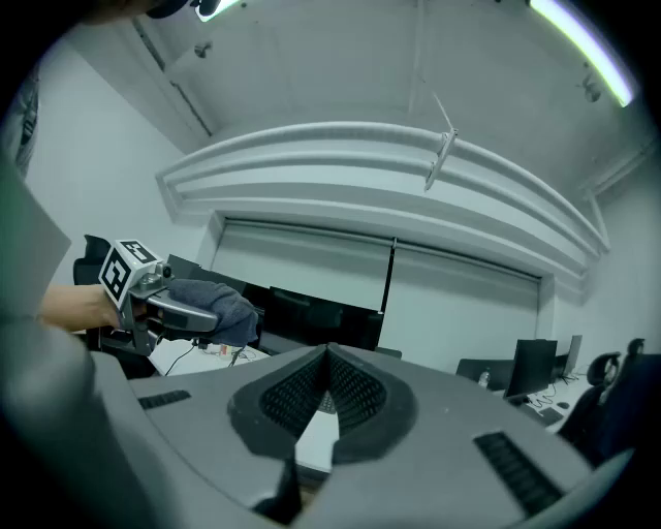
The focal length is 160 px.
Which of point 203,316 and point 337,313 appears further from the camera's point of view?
point 337,313

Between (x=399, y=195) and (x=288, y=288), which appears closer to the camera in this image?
(x=399, y=195)

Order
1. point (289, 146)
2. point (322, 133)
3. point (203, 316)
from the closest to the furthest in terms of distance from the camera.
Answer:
point (203, 316), point (322, 133), point (289, 146)

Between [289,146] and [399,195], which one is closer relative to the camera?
[289,146]

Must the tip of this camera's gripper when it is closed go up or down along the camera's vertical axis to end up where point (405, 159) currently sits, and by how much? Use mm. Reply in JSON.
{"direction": "up", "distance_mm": 659}

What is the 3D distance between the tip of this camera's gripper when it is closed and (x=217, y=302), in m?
0.167

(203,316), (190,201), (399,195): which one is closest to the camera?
(203,316)

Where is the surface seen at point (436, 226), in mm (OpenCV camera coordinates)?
(758, -288, 979)

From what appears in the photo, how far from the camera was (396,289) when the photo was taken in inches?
44.55

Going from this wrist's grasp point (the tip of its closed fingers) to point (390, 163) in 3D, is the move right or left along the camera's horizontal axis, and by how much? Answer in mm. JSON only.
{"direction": "right", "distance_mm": 348}

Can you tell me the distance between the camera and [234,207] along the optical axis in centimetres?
129.3

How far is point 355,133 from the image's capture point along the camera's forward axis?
2.070ft

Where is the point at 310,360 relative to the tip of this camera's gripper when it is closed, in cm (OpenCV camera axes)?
(-0.6, 0.6, -1.7)

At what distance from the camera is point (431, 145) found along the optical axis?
0.563 meters

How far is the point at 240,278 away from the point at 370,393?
5.112 ft

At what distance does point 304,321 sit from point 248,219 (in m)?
1.225

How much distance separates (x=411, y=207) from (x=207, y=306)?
1261 millimetres

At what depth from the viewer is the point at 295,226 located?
4.367ft

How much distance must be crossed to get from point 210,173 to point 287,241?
0.963 m

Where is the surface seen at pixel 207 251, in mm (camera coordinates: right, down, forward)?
(-1272, -158, 1359)

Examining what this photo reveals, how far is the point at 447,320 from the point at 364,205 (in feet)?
3.667

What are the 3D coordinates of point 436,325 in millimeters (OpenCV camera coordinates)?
(808, 452, 1021)

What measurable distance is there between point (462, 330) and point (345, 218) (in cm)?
127.1

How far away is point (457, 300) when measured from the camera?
1.033m

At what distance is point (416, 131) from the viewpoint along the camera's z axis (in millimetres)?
540

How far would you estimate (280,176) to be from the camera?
1.094m

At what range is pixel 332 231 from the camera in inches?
49.97
